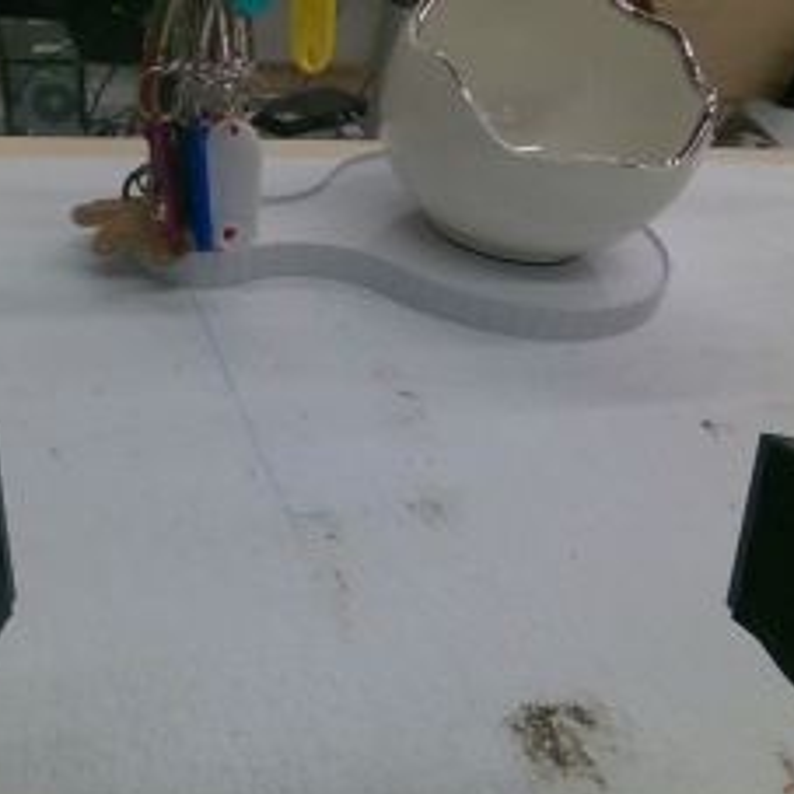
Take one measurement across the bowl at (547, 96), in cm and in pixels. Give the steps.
True size ≈ 12.8 cm
Edges: (383, 131), (711, 131)
Apparent size = 711 − 383 = 328 px
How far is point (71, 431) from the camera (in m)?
0.234
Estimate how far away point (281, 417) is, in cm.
25.2
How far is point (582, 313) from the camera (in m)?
0.310
